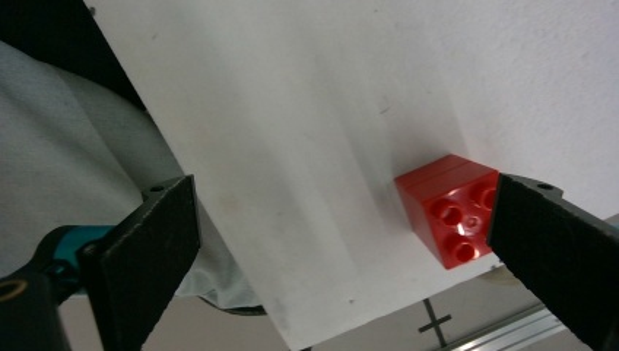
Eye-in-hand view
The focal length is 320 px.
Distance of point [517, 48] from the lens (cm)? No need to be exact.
15 cm

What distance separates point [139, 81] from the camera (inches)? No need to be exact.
6 in

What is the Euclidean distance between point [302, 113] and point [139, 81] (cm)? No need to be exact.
8 cm

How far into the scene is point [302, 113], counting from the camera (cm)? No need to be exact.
15 cm

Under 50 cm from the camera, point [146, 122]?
yes

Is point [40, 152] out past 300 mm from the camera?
no

